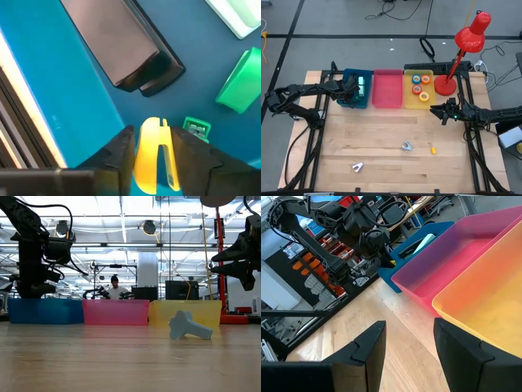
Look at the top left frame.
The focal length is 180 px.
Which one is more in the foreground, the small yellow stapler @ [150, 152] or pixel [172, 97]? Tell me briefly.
The small yellow stapler @ [150, 152] is closest.
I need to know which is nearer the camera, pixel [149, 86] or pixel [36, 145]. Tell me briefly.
Pixel [149, 86] is closest.
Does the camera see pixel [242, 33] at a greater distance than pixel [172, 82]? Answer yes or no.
No
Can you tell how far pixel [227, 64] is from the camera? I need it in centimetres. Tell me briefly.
That's 12 centimeters.
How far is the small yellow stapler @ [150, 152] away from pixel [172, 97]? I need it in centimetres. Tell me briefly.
About 6 centimeters, straight-line.
